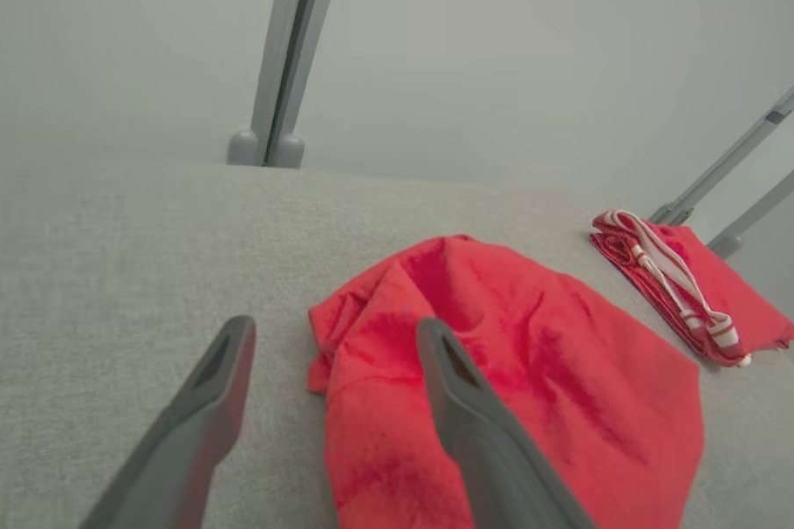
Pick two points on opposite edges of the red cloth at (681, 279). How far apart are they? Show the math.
Actual size ≈ 17.5 cm
Edges: (606, 211), (758, 349)
Size in pixels = √((758 - 606)² + (349 - 211)²) = 205 px
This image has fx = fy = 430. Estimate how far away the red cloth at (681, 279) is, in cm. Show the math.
Depth = focal length × actual size / size in pixels = 430 × 17.5 / 205 = 36.7 cm
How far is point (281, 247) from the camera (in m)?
0.27
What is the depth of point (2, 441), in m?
0.15
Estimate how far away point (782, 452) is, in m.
0.31
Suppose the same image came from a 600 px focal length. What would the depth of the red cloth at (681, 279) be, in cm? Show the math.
Depth = focal length × actual size / size in pixels = 600 × 17.5 / 205 = 51.2 cm
